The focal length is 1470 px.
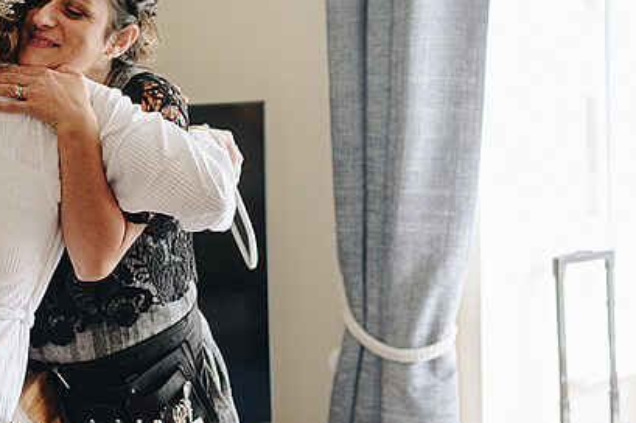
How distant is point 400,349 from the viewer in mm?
2921

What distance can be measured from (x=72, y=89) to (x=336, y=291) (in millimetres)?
1433

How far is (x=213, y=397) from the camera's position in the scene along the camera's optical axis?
7.28 feet

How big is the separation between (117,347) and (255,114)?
40.7 inches

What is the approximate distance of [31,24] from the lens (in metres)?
2.01

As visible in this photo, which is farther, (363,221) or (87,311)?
(363,221)

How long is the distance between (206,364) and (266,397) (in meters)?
0.93

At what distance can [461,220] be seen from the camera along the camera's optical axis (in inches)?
112

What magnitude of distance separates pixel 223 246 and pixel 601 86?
95 cm

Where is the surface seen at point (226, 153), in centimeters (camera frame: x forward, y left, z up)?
(204, 13, 8)

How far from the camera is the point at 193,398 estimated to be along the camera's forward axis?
2.18 m

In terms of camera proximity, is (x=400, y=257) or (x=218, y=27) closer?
(x=400, y=257)

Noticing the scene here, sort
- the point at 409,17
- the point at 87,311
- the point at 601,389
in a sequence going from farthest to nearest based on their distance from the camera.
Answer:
the point at 601,389 → the point at 409,17 → the point at 87,311

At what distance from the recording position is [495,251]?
120 inches

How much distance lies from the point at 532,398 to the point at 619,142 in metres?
0.66

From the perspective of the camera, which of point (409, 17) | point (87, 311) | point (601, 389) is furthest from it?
point (601, 389)

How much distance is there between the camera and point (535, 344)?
316 centimetres

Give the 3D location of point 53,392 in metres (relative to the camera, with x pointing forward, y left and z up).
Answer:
(2.10, 0.38, -0.26)

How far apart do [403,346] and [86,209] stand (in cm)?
114

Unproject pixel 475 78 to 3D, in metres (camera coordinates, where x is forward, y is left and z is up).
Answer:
(2.83, -0.30, 0.25)

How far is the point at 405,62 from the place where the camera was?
2816 millimetres

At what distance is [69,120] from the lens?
1900 millimetres

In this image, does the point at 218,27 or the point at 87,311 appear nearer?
the point at 87,311
